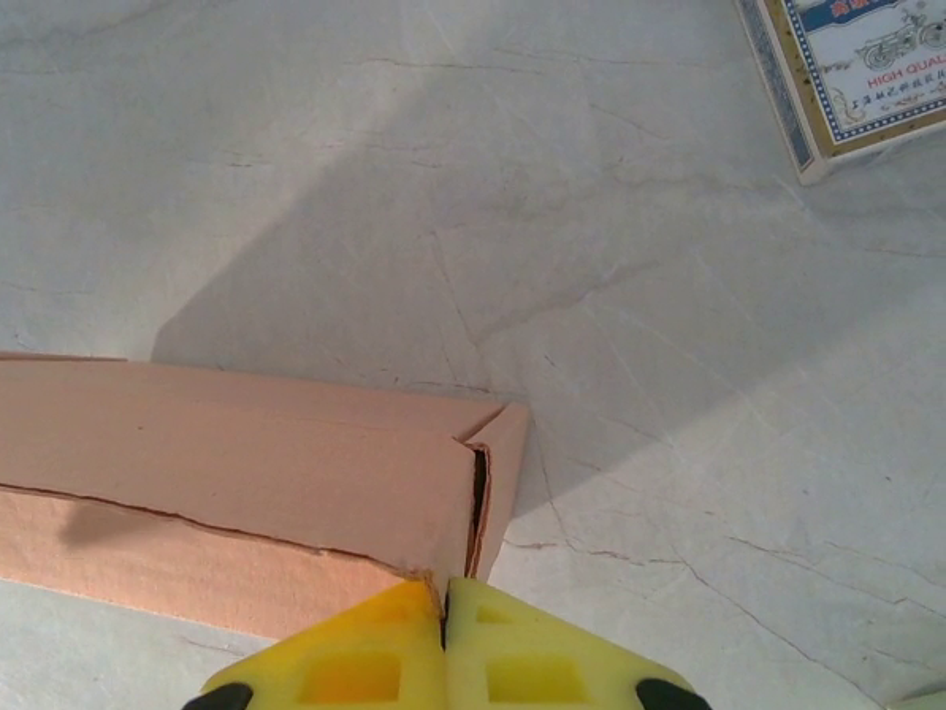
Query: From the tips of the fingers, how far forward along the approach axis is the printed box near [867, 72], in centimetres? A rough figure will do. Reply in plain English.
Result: The forward offset of the printed box near [867, 72] from the gripper's fingertips along the gripper's pointing direction is 13 centimetres.
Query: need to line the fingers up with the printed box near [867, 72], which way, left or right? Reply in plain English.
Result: To reach the printed box near [867, 72], the hand has to go right.
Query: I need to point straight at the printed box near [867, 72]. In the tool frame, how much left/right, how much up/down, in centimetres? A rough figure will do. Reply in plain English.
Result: To line the gripper up with the printed box near [867, 72] in its own frame, it should move 12 centimetres to the right and 7 centimetres up.
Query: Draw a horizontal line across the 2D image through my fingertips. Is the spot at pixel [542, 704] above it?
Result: No.
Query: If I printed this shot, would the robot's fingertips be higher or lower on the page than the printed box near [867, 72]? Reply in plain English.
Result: In the shot, the robot's fingertips appear lower than the printed box near [867, 72].
